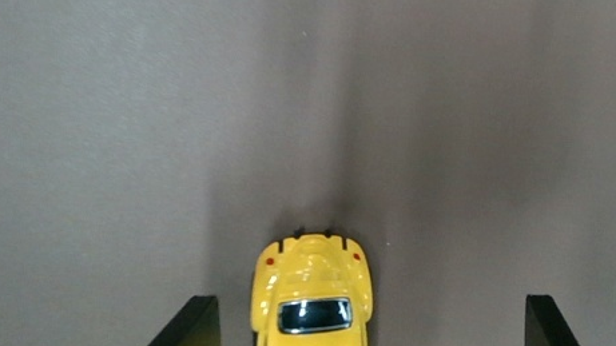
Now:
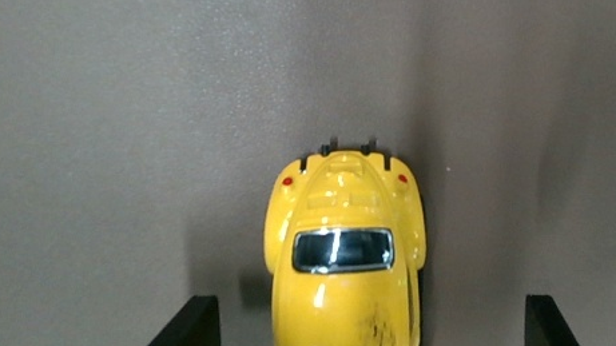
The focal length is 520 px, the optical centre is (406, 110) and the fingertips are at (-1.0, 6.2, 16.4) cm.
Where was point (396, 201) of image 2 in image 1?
[351, 274]
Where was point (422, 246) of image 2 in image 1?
[370, 308]
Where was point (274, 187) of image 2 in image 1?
[258, 265]
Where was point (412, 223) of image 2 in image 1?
[363, 291]
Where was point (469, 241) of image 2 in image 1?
[403, 299]
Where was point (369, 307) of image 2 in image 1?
out of view
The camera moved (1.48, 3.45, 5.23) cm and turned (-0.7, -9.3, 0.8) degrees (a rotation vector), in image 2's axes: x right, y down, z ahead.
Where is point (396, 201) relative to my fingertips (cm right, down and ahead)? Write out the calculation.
In image 1: (351, 274)
Lens distortion: small
Corrected for the turn = (351, 274) rotated by (0.7, 9.3, -0.8) degrees = (438, 267)
Parallax in y = 267 - 201 = 66 px
Pixels from centre = 267 - 110 = 157 px
Depth = (focal length * move down - pixels from centre * move ahead) / parallax = (520 * 3.45 - 157 * 5.23) / 66 = (1794 - 821.11) / 66 = 972.89 / 66 = 14.7 cm
Right of the camera = (x - centre x) * depth / focal length = (396 - 406) * 14.7 / 520 = -0.3 cm
Down from the camera = (y - centre y) * depth / focal length = (201 - 110) * 14.7 / 520 = 2.6 cm
Offset = (right, down, depth) - fingertips = (-0.3, 2.6, 14.7) - (-1.0, 6.2, 16.4) = (0.7, -3.6, -1.7) cm
Is that point where the fingertips would close? no
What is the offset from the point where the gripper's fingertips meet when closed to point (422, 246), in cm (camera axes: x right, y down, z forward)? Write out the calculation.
In image 1: (370, 308)
Lens distortion: small
Corrected for the turn = (370, 308) rotated by (0.7, 9.3, -0.8) degrees = (457, 301)
Parallax in y = 301 - 246 = 55 px
Pixels from centre = 301 - 110 = 191 px
Depth = (focal length * move down - pixels from centre * move ahead) / parallax = (520 * 3.45 - 191 * 5.23) / 55 = (1794 - 998.93) / 55 = 795.07 / 55 = 14.5 cm
Right of the camera = (x - centre x) * depth / focal length = (422 - 406) * 14.5 / 520 = 0.4 cm
Down from the camera = (y - centre y) * depth / focal length = (246 - 110) * 14.5 / 520 = 3.8 cm
Offset = (right, down, depth) - fingertips = (0.4, 3.8, 14.5) - (-1.0, 6.2, 16.4) = (1.4, -2.4, -1.9) cm
Is that point where the fingertips would close? no
